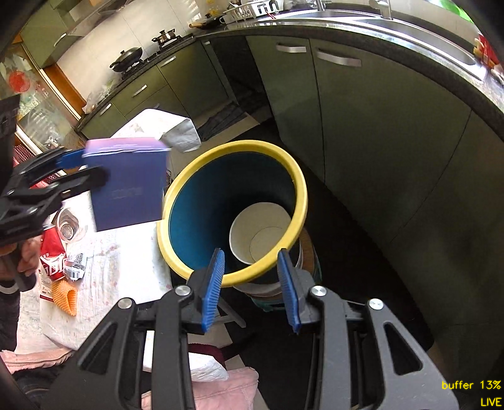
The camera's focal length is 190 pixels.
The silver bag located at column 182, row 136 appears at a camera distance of 556 mm.
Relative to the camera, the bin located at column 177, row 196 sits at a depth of 320 mm.
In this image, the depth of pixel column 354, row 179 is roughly 590 mm.
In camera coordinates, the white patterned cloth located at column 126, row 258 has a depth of 221 mm.
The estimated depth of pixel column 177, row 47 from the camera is 1035 mm.
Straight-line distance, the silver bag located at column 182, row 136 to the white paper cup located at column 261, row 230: 391 mm.
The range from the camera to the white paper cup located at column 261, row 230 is 402 mm.
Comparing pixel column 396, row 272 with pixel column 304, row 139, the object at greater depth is pixel column 304, row 139.
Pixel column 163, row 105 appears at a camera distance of 1353 mm.
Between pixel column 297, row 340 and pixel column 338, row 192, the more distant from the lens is pixel column 338, row 192.
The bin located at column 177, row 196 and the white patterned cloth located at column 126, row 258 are 141 mm apart.
